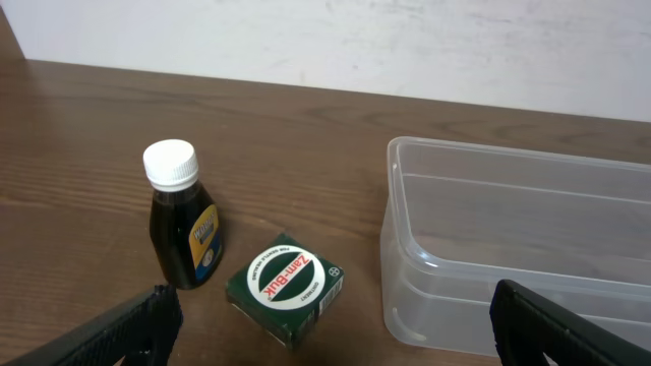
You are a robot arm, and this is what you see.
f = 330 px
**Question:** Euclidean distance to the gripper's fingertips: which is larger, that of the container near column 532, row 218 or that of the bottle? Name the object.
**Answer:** the container

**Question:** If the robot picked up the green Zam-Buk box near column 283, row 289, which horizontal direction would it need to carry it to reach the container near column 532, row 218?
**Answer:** right

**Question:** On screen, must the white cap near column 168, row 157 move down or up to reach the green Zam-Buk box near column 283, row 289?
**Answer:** down

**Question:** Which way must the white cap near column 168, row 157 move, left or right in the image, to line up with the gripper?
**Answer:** right

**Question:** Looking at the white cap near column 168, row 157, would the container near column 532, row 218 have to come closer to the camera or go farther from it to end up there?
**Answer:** closer

